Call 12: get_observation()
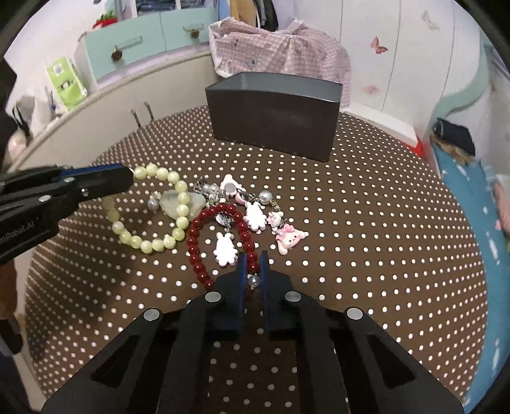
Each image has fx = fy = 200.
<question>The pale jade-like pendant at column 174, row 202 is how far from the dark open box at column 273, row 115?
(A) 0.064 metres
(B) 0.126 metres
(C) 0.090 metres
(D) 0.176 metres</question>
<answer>(B) 0.126 metres</answer>
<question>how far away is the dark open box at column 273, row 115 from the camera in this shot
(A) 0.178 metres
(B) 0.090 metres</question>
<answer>(A) 0.178 metres</answer>
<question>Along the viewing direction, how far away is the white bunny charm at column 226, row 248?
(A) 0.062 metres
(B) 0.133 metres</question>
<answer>(B) 0.133 metres</answer>
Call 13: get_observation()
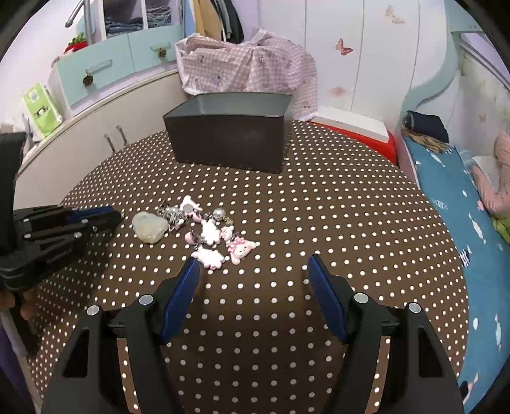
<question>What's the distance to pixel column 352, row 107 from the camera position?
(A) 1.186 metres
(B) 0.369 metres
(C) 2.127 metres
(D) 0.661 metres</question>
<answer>(A) 1.186 metres</answer>
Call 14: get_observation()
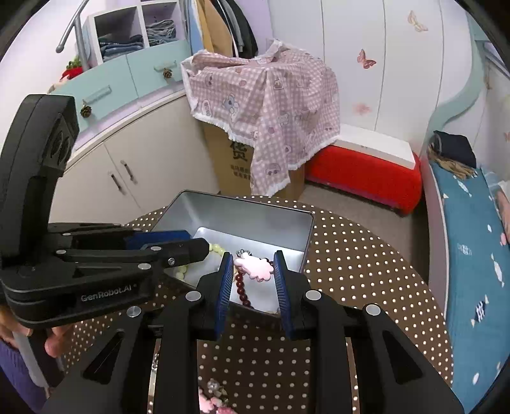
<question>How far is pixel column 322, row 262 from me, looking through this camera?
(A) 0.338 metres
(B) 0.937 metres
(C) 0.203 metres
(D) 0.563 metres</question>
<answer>(C) 0.203 metres</answer>
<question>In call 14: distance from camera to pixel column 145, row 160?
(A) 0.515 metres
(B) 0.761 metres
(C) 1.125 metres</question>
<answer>(B) 0.761 metres</answer>
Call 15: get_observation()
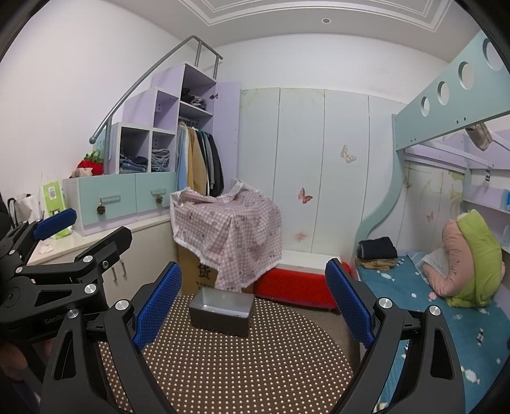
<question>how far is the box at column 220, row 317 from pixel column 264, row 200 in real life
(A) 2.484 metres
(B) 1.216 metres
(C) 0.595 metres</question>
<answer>(B) 1.216 metres</answer>
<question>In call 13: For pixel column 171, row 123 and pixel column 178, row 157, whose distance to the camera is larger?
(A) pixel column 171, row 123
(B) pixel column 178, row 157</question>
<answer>(B) pixel column 178, row 157</answer>
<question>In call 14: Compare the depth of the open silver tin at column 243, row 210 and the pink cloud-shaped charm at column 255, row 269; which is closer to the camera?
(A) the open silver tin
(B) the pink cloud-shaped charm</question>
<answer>(B) the pink cloud-shaped charm</answer>
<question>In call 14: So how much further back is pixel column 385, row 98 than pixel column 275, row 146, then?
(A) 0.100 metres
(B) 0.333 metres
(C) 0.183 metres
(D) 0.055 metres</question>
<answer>(C) 0.183 metres</answer>
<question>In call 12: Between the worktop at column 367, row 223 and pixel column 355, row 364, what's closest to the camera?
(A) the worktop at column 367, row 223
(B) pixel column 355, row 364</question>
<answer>(B) pixel column 355, row 364</answer>
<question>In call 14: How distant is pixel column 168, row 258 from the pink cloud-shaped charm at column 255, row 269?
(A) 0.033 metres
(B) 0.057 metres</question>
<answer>(B) 0.057 metres</answer>
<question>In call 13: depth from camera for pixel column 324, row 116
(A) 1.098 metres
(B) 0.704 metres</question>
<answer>(A) 1.098 metres</answer>
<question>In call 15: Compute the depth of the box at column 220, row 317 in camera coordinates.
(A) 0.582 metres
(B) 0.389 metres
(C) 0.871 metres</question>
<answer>(B) 0.389 metres</answer>
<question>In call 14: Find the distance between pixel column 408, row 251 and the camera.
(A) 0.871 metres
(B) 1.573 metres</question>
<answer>(A) 0.871 metres</answer>
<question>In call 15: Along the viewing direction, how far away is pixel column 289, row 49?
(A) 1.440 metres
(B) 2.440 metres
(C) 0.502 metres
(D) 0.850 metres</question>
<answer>(A) 1.440 metres</answer>
